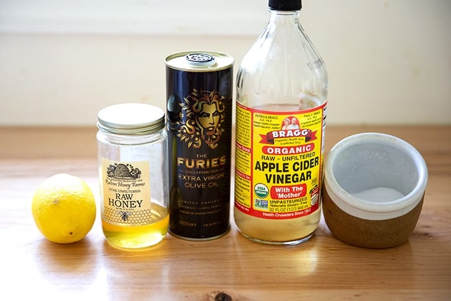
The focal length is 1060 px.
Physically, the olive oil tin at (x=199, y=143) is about 195 mm in length.
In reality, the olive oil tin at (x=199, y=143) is 65 mm wide.
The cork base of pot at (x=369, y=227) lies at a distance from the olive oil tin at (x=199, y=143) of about 196 mm.
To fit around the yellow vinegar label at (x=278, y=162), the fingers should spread 88 mm.
